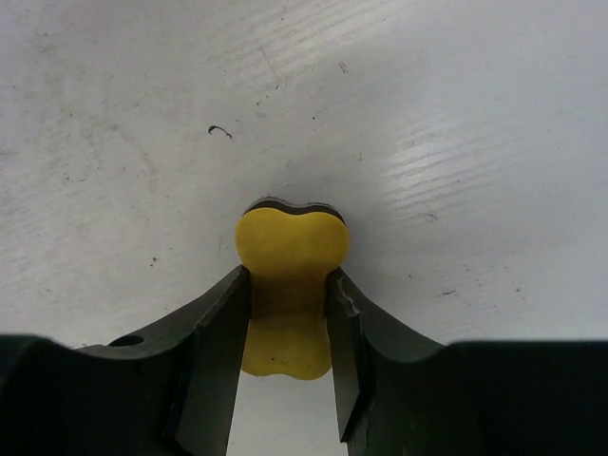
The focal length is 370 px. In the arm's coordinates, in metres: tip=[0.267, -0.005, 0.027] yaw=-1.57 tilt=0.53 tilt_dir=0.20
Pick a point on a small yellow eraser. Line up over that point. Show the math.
Small yellow eraser: pixel (290, 252)
Where the gripper would land: (288, 275)
Error right in the picture: about 0.003 m
Error up in the picture: about 0.016 m
Picture right, in the arm's axes = (cos(yaw), sin(yaw)) = (cos(-1.57), sin(-1.57)) = (0.001, -1.000)
Picture up, in the arm's axes = (-sin(yaw), cos(yaw)) = (1.000, 0.001)
Move = error right * picture right + error up * picture up = 0.003 * (0.001, -1.000) + 0.016 * (1.000, 0.001) = (0.016, -0.003) m
Goal = tip + move = (0.267, -0.005) + (0.016, -0.003) = (0.283, -0.008) m
Distance to move = sqrt(0.016^2 + (-0.003)^2) = 0.016 m
Lined up before the move (within 0.02 m)? 0.016 < 0.02, so yes
